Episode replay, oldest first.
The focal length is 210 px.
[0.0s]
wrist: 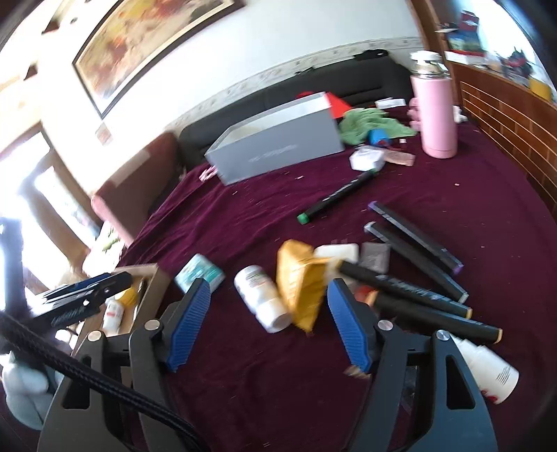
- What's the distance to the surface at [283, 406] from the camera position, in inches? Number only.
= 5.5
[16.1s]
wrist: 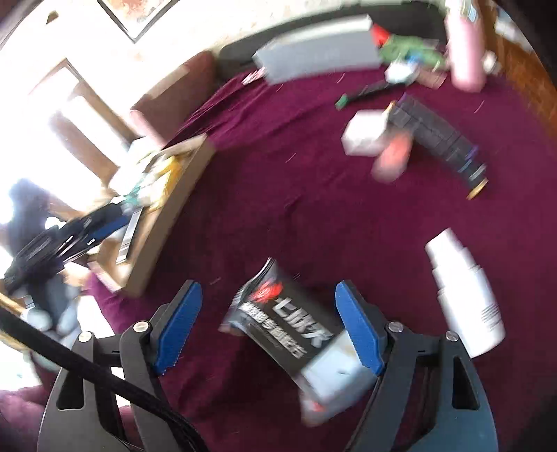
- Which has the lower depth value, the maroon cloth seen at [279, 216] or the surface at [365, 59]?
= maroon cloth seen at [279, 216]
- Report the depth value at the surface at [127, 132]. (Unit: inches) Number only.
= 99.6
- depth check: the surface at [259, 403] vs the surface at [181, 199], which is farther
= surface at [181, 199]
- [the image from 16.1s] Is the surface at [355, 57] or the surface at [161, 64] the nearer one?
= surface at [355, 57]
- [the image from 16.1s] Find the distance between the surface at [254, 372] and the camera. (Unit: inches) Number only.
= 5.8
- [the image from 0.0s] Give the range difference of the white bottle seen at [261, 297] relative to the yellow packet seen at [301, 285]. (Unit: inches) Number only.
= 1.3
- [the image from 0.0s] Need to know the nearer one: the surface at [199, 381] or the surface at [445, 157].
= surface at [199, 381]
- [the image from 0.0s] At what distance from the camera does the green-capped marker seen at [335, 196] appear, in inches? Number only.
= 11.5
